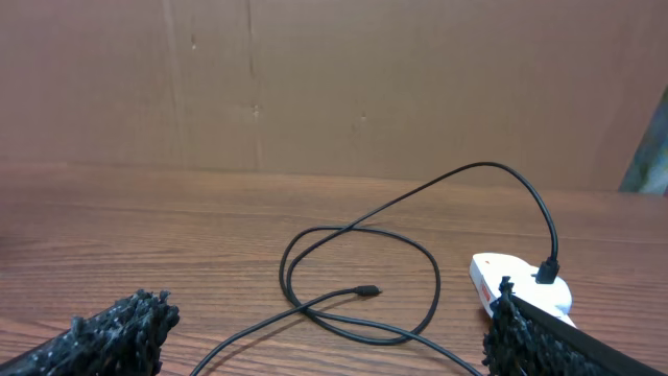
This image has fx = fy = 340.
Centring the small black connector @ [548, 269] horizontally in the photo means moving it to the left.
In the image, the sideways direction toward the white adapter @ [493, 265] for the gripper is right.
